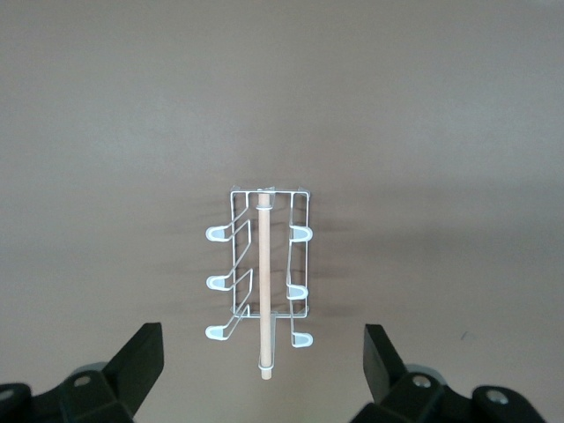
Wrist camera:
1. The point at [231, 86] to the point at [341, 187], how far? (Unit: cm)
24.9
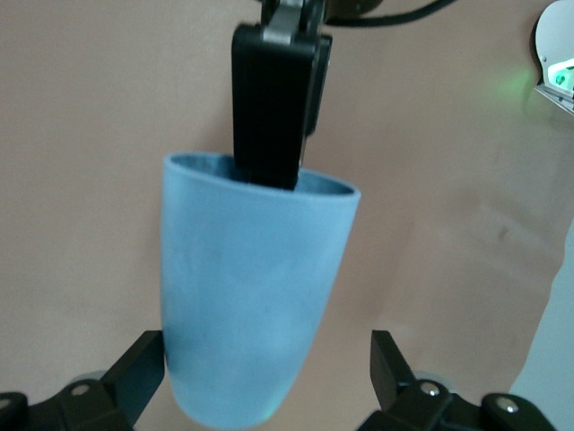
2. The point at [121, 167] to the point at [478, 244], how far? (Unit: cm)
59.0
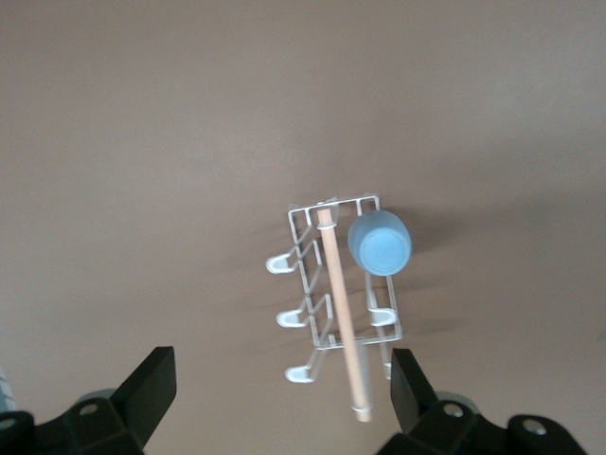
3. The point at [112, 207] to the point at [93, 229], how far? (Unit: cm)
5.4
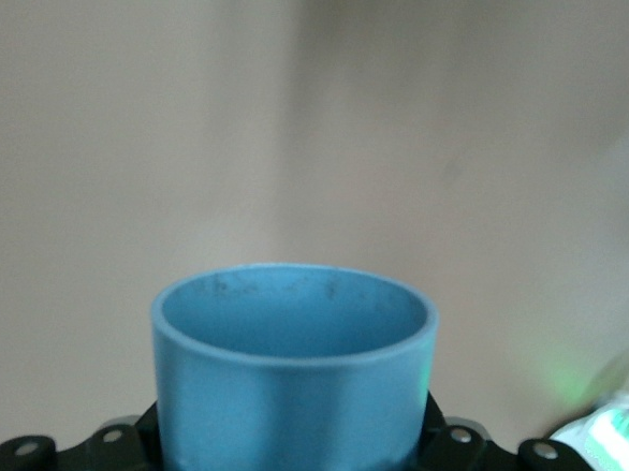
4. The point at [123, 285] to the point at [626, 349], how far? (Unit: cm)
64.8
